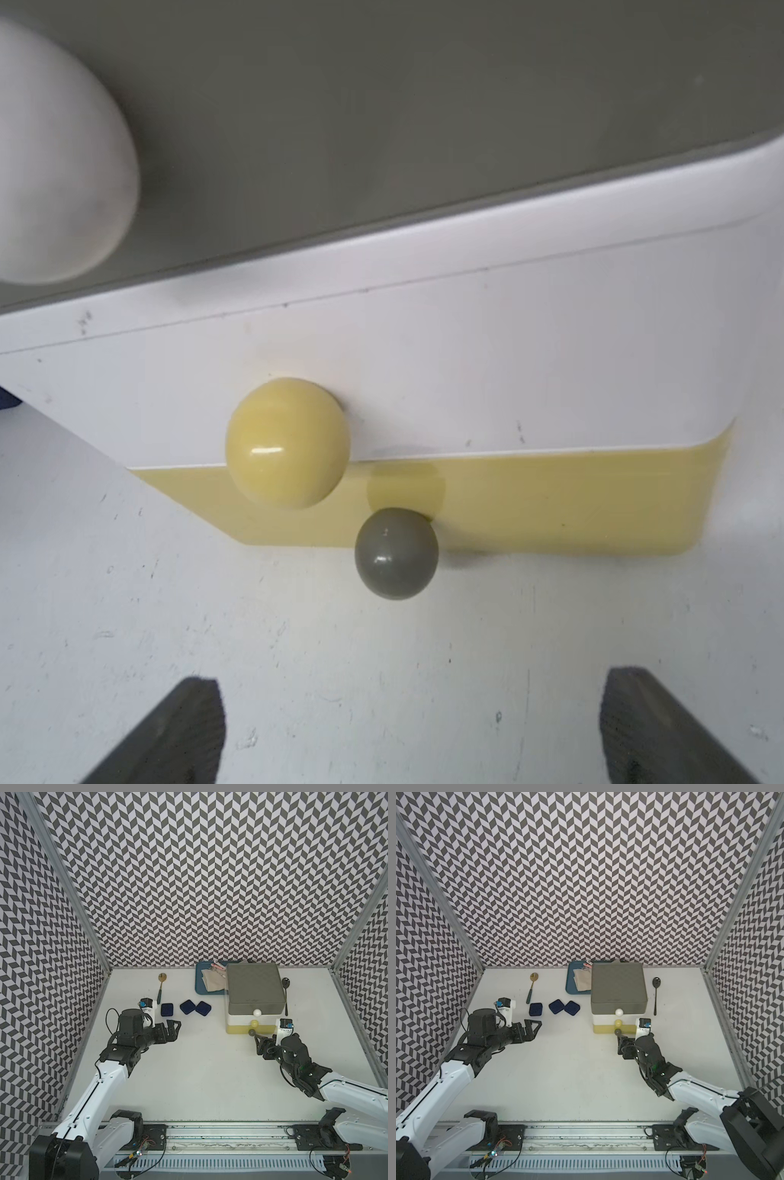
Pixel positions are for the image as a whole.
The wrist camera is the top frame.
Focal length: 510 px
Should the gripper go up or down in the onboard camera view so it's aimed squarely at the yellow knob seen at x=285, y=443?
Up
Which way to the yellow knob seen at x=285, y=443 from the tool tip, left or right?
Left
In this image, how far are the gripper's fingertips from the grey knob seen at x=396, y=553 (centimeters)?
6.6 cm
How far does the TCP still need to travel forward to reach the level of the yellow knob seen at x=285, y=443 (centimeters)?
3.4 cm
